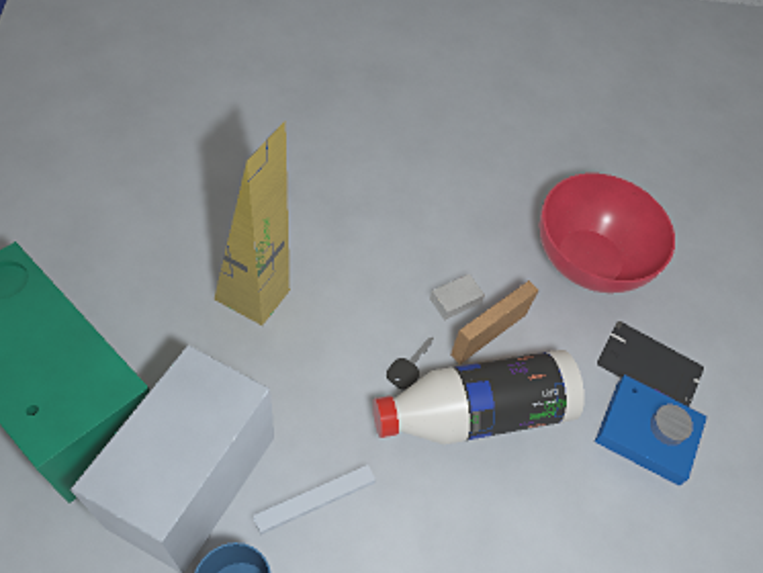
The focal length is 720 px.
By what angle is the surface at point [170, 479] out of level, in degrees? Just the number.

0

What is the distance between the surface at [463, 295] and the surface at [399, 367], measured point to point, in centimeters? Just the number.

9

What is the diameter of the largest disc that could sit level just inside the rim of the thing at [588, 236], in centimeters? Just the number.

12

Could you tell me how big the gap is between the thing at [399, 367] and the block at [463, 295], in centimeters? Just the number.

2

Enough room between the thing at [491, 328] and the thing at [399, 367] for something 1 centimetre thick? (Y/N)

Y

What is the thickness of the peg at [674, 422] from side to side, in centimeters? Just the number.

3

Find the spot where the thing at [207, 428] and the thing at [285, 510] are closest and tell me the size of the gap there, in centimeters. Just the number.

2

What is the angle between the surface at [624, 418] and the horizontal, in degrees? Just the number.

0

